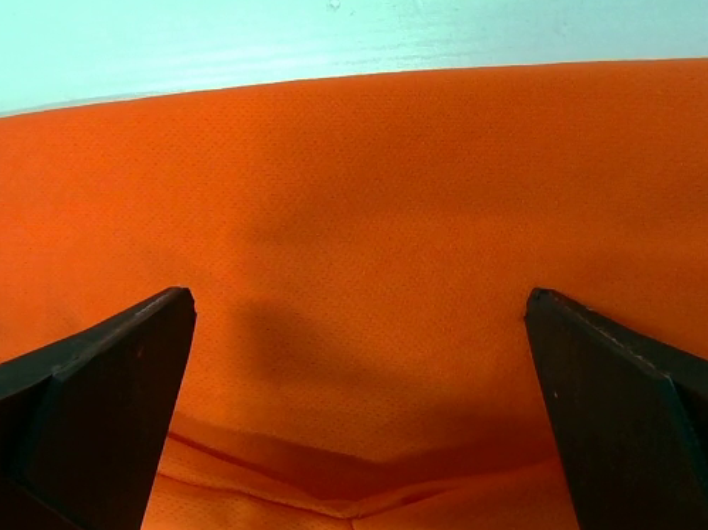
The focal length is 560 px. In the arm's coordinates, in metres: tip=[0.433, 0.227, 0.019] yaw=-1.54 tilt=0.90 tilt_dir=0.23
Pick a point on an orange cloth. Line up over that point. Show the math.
Orange cloth: pixel (359, 228)
Spot straight below the gripper: (358, 300)
Gap right in the picture ≈ 0.000 m
Gap up in the picture ≈ 0.019 m
Picture right, in the arm's axes = (cos(yaw), sin(yaw)) = (cos(-1.54), sin(-1.54)) = (0.031, -1.000)
Picture up, in the arm's axes = (-sin(yaw), cos(yaw)) = (1.000, 0.031)
Move = gap right * picture right + gap up * picture up = 0.000 * (0.031, -1.000) + 0.019 * (1.000, 0.031) = (0.019, 0.001) m
Target = tip + move = (0.433, 0.227) + (0.019, 0.001) = (0.452, 0.228) m
Length of the move = sqrt(0.019^2 + 0.001^2) = 0.019 m
Lined up before moving (within 0.02 m)? 0.019 < 0.02, so yes
